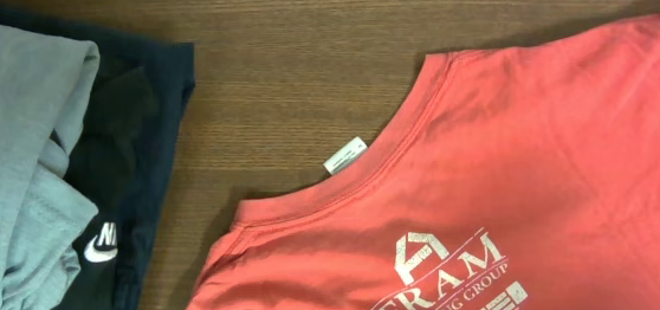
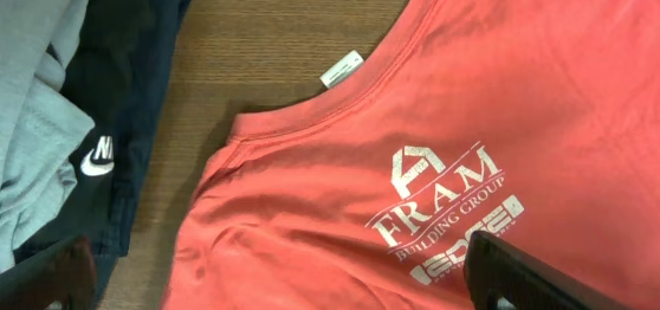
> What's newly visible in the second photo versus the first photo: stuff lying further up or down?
Down.
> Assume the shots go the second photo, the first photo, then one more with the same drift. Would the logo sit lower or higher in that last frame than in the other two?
Lower.
